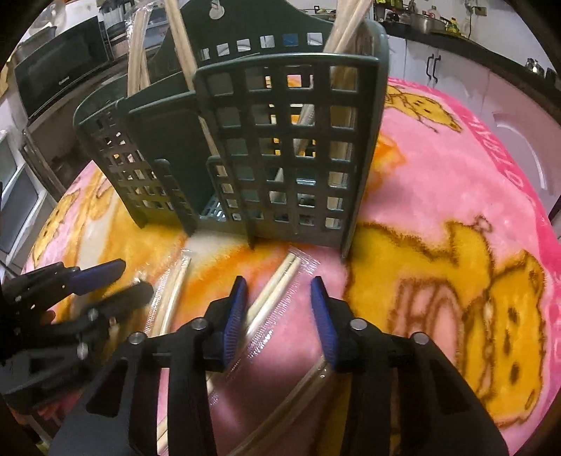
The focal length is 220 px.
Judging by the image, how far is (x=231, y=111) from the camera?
7.3 cm

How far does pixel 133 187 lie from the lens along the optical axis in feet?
0.424

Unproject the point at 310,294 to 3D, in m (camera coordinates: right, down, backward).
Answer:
(0.018, 0.036, -0.116)

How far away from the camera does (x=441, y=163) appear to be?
168mm

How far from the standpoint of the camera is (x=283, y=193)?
10.8cm

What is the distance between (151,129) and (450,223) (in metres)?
0.205

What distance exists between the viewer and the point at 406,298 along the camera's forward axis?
0.105 m

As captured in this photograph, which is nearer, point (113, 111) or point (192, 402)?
point (192, 402)

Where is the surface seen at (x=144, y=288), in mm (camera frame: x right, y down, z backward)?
(-90, 39, -121)

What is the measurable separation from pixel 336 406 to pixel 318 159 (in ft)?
0.379

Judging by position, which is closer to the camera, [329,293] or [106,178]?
[329,293]

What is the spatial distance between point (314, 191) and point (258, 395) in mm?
105

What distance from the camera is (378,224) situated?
136mm

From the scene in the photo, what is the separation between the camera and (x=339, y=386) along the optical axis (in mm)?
84

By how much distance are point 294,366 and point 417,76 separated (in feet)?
4.009

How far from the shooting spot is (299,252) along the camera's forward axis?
0.132 meters

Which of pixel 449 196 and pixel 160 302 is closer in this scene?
pixel 160 302

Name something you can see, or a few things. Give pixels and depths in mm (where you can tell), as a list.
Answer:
- microwave [59,66]
- table [438,210]: 135 mm
